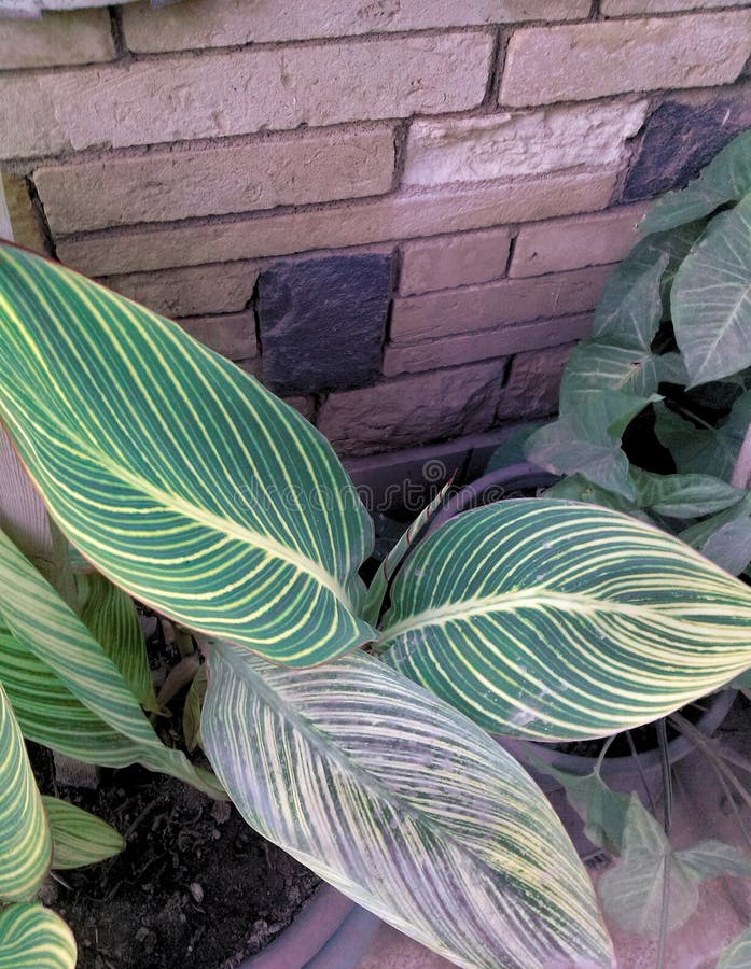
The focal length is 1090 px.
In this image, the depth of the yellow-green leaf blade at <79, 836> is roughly 25.2 inches.
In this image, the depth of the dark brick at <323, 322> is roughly 32.4 inches.
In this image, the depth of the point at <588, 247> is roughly 33.4 inches.
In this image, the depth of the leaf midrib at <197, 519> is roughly 22.1 inches.
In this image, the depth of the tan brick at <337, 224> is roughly 30.0 inches.
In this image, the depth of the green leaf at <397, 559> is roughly 26.6 inches.
